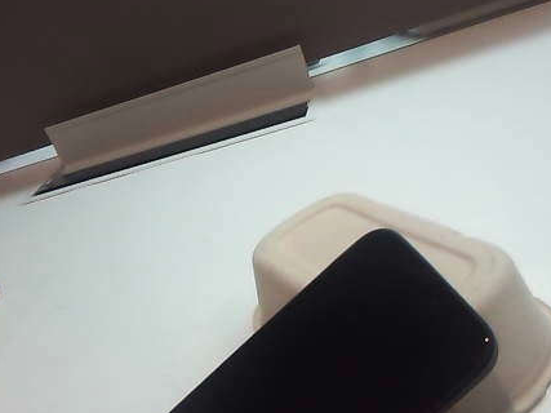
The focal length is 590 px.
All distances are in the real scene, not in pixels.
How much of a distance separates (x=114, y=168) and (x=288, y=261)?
0.491 m

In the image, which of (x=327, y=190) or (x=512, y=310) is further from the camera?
(x=327, y=190)

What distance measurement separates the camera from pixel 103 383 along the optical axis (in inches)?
14.98

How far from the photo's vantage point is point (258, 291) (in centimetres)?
35.1

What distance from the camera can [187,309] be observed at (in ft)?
1.373

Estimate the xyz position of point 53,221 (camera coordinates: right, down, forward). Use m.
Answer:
(-0.244, 0.017, 0.673)

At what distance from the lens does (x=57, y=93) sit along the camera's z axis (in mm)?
830

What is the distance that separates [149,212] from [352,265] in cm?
37.6

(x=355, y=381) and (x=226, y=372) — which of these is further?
(x=226, y=372)

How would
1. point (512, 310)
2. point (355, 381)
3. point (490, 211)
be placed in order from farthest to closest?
point (490, 211) > point (512, 310) > point (355, 381)

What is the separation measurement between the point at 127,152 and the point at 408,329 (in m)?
0.639

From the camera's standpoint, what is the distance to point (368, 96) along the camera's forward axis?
0.646 m

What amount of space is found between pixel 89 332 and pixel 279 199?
0.185 meters

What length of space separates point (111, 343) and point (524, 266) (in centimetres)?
28.0

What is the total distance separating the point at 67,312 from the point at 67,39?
0.433 metres

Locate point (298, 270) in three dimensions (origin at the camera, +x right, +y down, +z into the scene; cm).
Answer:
(1.2, 3.4, 31.3)

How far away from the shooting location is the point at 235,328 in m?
0.377

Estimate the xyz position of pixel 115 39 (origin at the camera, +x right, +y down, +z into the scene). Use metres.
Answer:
(-0.200, -0.209, 0.774)

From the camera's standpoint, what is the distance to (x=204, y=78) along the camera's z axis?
756 millimetres

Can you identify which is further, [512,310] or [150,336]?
[150,336]

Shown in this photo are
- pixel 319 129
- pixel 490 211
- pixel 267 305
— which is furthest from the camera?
pixel 319 129

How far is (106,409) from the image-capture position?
0.357 metres

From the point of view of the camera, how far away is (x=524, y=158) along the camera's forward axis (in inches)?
16.54
